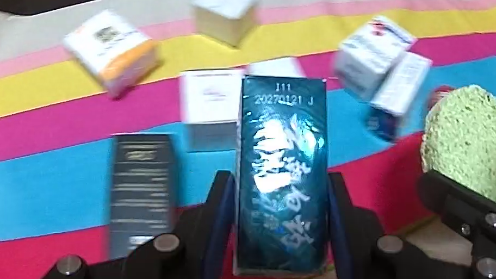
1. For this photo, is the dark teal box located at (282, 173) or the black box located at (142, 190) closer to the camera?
dark teal box
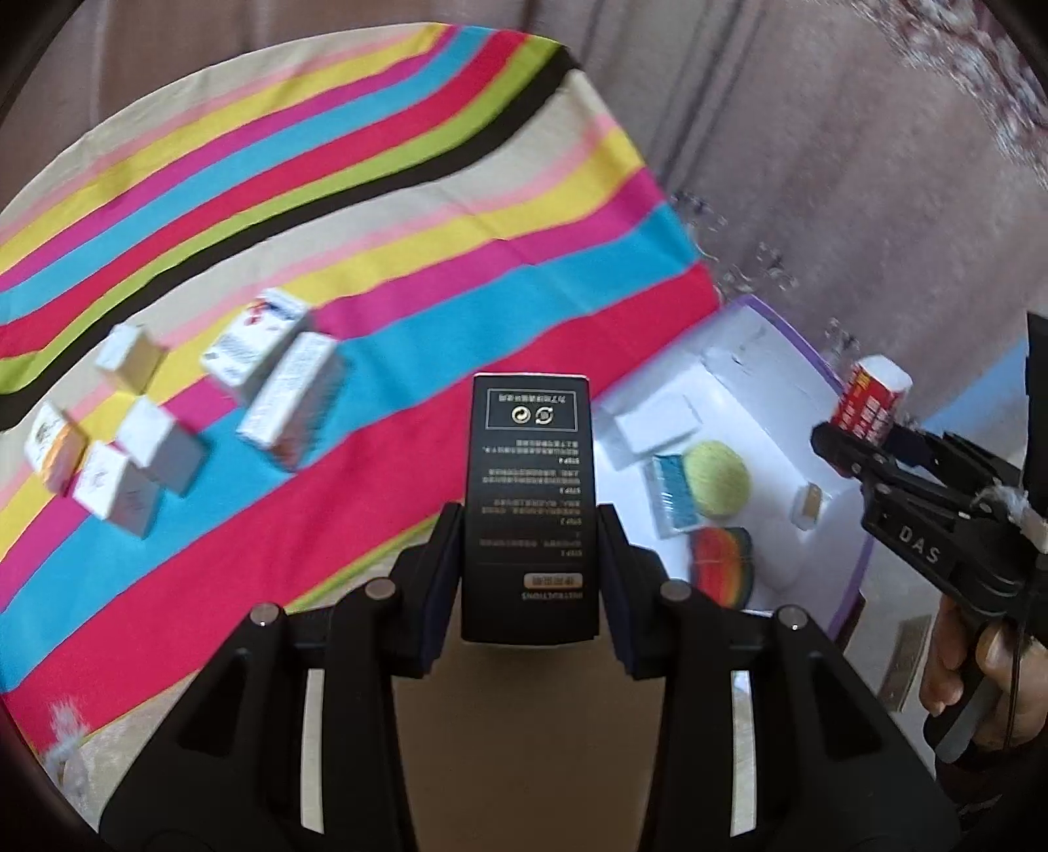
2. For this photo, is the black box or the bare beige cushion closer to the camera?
black box
